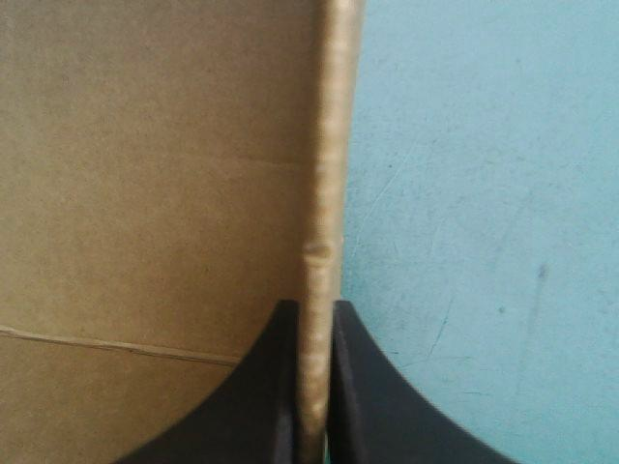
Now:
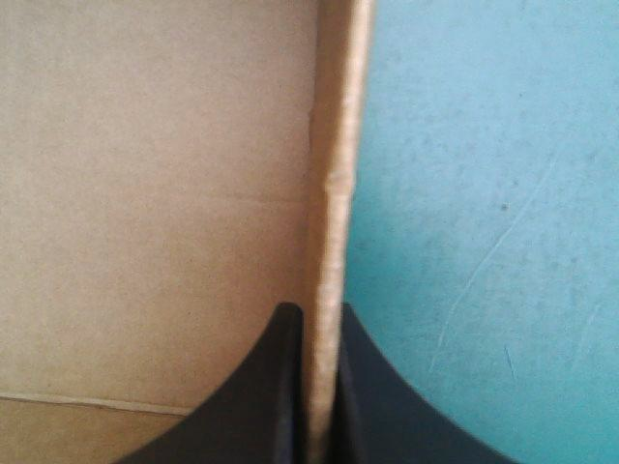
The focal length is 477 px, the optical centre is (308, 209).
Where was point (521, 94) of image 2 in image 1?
[406, 111]
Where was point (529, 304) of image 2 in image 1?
[411, 216]
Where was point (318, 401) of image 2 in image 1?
moved
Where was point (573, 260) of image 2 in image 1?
[432, 194]
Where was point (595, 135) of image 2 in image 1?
[442, 133]
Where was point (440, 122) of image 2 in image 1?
[367, 121]
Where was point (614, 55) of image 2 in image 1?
[450, 96]
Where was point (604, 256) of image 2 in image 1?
[448, 193]
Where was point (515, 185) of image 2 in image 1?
[403, 155]
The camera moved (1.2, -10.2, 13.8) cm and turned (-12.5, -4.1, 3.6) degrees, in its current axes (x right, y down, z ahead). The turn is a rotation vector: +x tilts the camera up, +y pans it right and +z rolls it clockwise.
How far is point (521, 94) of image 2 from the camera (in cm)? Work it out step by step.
Same point in image 1: (406, 111)
Lens distortion: small
Corrected for the turn = (406, 111) rotated by (12.5, 4.1, -3.6) degrees = (441, -15)
Disparity in y = -15 − 94 = -109 px
Pixels from centre = -15 − 209 = -224 px
Depth = (focal length × move down − pixels from centre × move ahead) ÷ disparity = (477 × (-10.2) − (-224) × 13.8) ÷ (-109) = (-4865.4 − (-3091.2)) ÷ (-109) = -1774.2 ÷ (-109) = 16.3 cm
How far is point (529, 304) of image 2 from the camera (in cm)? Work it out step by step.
Same point in image 1: (411, 216)
Lens distortion: small
Corrected for the turn = (411, 216) rotated by (12.5, 4.1, -3.6) degrees = (447, 102)
Disparity in y = 102 − 304 = -202 px
Pixels from centre = 102 − 209 = -107 px
Depth = (focal length × move down − pixels from centre × move ahead) ÷ disparity = (477 × (-10.2) − (-107) × 13.8) ÷ (-202) = (-4865.4 − (-1476.6)) ÷ (-202) = -3388.8 ÷ (-202) = 16.8 cm
